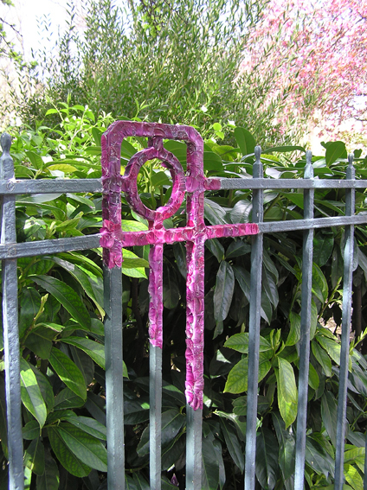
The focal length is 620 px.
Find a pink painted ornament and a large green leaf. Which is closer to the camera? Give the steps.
Pink painted ornament: pixel (160, 232), depth ≈ 101.0 cm
Large green leaf: pixel (286, 391), depth ≈ 125.9 cm
Comparison: 101.0 < 125.9
Closer: pink painted ornament
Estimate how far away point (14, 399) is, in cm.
89.5
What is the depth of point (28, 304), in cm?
99.7
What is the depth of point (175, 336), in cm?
143.4
